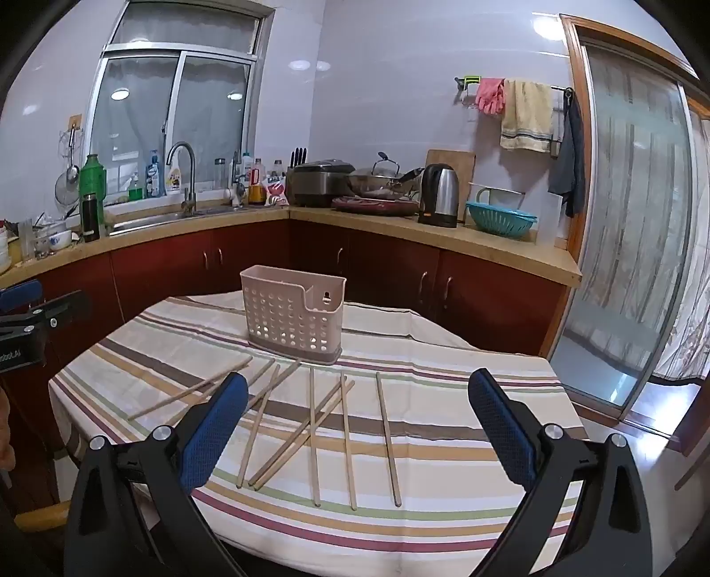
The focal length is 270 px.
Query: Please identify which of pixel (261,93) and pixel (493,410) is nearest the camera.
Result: Pixel (493,410)
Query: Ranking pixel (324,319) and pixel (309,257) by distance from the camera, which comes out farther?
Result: Pixel (309,257)
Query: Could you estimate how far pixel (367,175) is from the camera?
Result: 105.9 centimetres
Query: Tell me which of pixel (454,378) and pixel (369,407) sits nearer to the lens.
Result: Pixel (369,407)
